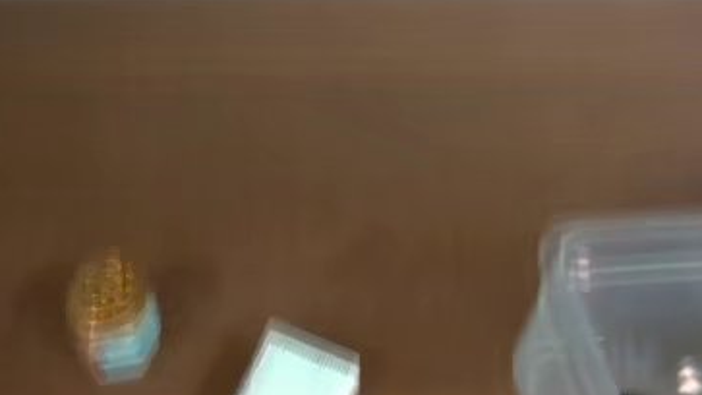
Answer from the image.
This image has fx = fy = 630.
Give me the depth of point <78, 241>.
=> 38.7 cm
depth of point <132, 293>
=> 30.3 cm
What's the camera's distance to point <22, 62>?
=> 50.5 cm
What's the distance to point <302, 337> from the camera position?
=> 35.5 cm
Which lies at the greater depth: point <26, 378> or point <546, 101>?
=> point <546, 101>
